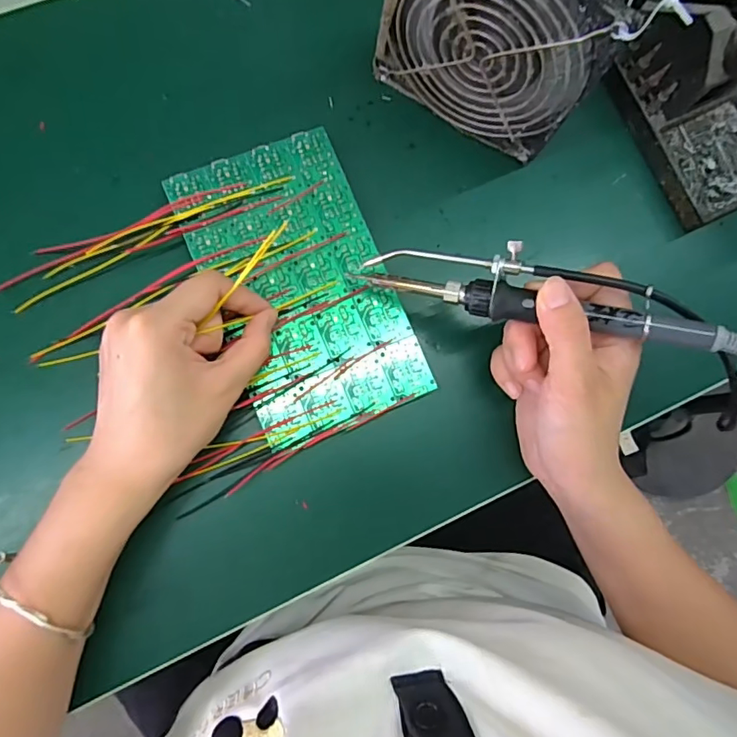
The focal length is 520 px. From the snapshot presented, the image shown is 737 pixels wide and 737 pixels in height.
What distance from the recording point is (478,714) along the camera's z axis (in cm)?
20.2

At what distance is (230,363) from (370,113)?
0.630 feet

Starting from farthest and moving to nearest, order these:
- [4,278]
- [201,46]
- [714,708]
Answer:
1. [201,46]
2. [4,278]
3. [714,708]

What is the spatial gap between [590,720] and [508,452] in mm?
150

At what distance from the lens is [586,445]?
0.264 m

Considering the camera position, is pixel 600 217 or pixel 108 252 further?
pixel 600 217

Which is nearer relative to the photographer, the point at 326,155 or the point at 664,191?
the point at 326,155

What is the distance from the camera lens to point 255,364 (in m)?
0.276

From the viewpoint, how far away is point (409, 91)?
340 mm

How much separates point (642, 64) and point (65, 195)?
36.6 centimetres

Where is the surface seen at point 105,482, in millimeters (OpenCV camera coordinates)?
(-124, 53, 245)

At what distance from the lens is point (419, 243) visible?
13.05 inches

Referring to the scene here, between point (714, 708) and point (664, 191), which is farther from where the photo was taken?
point (664, 191)

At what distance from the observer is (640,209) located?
0.353 m

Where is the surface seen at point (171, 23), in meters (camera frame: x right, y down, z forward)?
(-0.126, -0.220, 0.329)

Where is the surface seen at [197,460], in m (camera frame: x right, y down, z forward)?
(-0.092, 0.049, 0.281)

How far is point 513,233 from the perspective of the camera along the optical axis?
345 millimetres

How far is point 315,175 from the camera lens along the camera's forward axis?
12.40 inches

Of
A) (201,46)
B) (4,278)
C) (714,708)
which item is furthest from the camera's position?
(201,46)

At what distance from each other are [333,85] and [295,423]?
21.9 centimetres

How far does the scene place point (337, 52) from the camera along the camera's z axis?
1.112 ft

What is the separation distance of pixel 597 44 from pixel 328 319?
191mm

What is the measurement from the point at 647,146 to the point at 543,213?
8.3 cm
